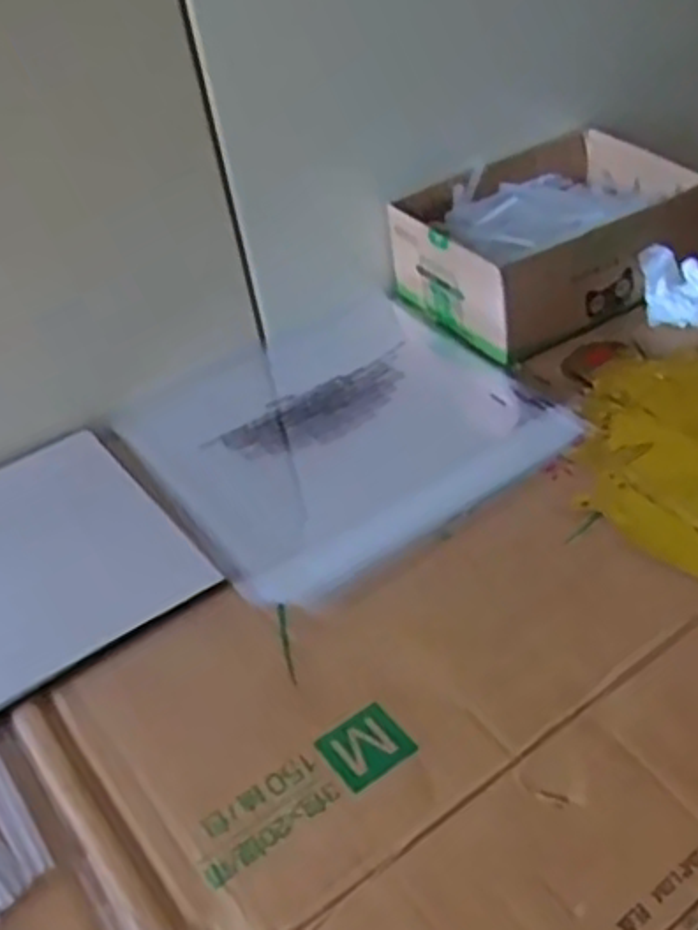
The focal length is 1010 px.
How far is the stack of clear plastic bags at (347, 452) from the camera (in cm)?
60.8
